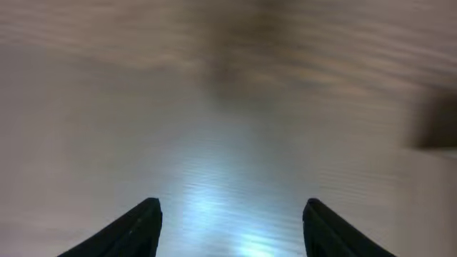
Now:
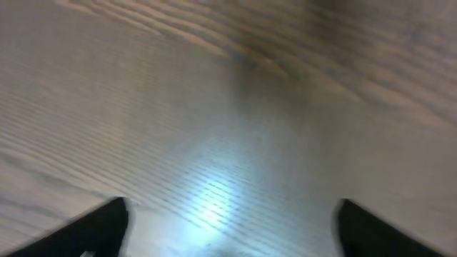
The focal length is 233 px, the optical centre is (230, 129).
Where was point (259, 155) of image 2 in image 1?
[206, 157]
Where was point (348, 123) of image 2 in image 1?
[282, 109]
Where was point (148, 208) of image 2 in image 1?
hidden
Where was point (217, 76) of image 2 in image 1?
[148, 88]
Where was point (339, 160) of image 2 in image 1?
[282, 145]
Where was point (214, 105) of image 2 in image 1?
[151, 117]
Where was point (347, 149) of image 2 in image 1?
[287, 134]
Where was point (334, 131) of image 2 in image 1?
[272, 119]
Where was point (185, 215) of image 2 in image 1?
hidden
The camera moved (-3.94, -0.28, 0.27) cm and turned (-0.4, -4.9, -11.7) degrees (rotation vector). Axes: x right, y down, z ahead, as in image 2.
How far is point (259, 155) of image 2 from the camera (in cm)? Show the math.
Same point in image 1: (206, 157)
Lens distortion: small
Corrected for the turn = (206, 157) rotated by (0.4, 4.9, 11.7) degrees = (221, 152)
Shift in x = 221 - 259 = -38 px
Pixels from centre = 221 - 230 = -9 px
Depth = (focal length * move right - pixels from centre * move ahead) / shift = (233 * (-3.94) - (-9) * 0.27) / (-38) = (-918.02 - (-2.43)) / (-38) = -915.59 / (-38) = 24.1 cm
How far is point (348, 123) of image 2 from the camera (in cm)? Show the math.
Same point in image 1: (282, 109)
Lens distortion: small
Corrected for the turn = (282, 109) rotated by (0.4, 4.9, 11.7) degrees = (307, 120)
Shift in x = 307 - 348 = -41 px
Pixels from centre = 307 - 230 = 77 px
Depth = (focal length * move right - pixels from centre * move ahead) / shift = (233 * (-3.94) - 77 * 0.27) / (-41) = (-918.02 - 20.79) / (-41) = -938.81 / (-41) = 22.9 cm
